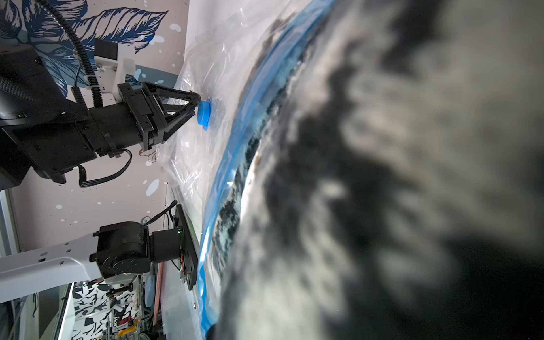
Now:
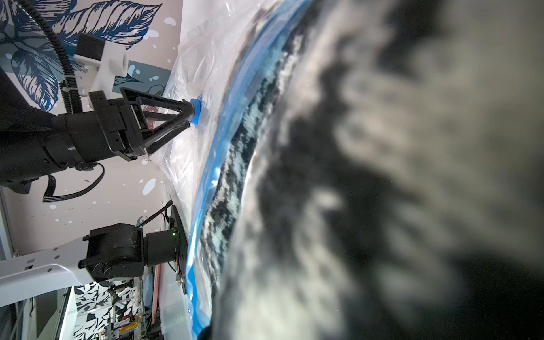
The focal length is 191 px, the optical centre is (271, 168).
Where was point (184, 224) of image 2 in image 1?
[188, 223]
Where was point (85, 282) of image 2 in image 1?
[93, 277]
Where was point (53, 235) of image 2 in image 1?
[58, 234]
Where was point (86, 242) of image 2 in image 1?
[96, 238]
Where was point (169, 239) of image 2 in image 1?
[174, 237]
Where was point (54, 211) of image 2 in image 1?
[60, 211]
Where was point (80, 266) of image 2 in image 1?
[91, 259]
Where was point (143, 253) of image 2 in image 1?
[149, 250]
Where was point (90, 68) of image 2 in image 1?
[107, 68]
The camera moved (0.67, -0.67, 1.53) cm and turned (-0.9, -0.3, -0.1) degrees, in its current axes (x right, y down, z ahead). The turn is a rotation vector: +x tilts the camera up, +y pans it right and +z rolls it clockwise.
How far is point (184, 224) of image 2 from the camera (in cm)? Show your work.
Same point in image 1: (188, 223)
Lens distortion: small
With the camera's turn undone = (188, 223) rotated by (0.9, 0.3, 0.1) degrees = (189, 220)
Disparity in x = 189 - 184 = 5 px, too small to triangulate
Estimated depth ~ 40.5 cm
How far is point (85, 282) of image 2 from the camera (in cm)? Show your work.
Same point in image 1: (93, 277)
Lens distortion: small, but non-square pixels can throw off triangulation
Estimated depth ~ 30.1 cm
